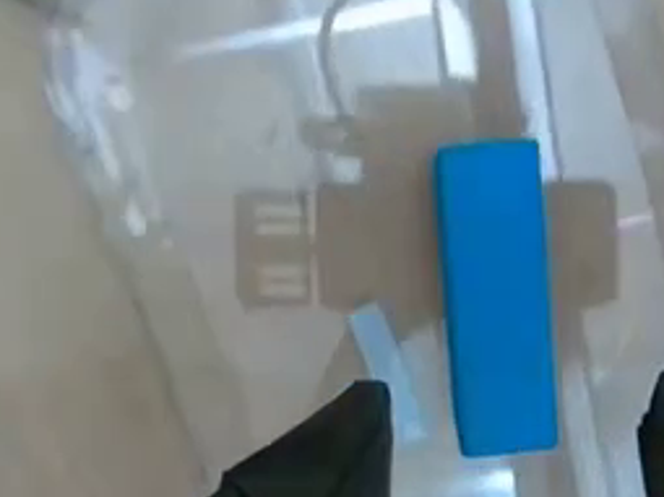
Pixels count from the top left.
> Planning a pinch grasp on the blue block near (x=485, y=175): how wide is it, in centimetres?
2.3 centimetres
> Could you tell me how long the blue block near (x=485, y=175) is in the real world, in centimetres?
7.1 centimetres
